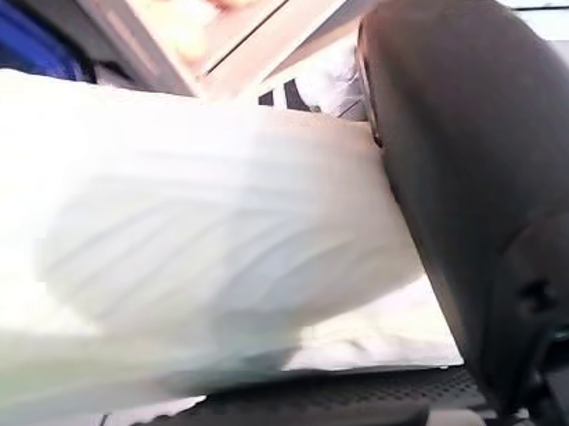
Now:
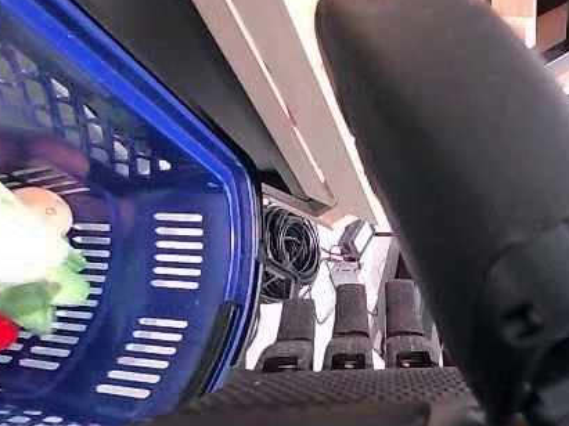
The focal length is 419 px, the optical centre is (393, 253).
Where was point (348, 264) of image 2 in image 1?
hidden
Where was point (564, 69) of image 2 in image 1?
out of view
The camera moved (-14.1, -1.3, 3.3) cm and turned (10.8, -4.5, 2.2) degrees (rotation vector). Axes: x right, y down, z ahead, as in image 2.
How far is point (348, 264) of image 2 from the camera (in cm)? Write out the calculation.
Same point in image 1: hidden, so can't triangulate
Depth by eye ≈ 127.6 cm
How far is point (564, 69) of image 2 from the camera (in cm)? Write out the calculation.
Same point in image 1: out of view, so can't triangulate
Depth by eye ≈ 54.9 cm
